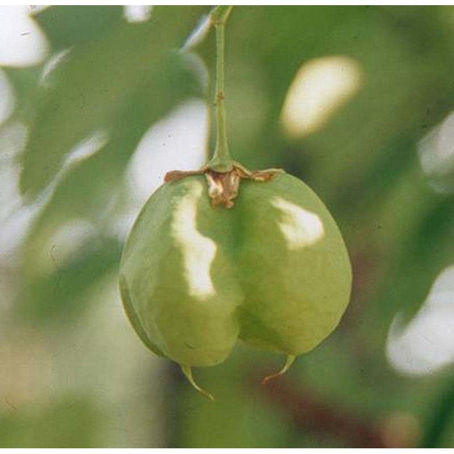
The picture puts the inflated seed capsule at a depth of 0.222 m.
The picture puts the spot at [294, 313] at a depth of 0.220 m.
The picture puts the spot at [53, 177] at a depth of 0.292 m.
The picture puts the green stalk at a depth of 0.234 m.
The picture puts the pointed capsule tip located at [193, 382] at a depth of 0.223 m.
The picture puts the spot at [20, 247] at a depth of 0.295 m.
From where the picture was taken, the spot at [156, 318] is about 0.218 m away.
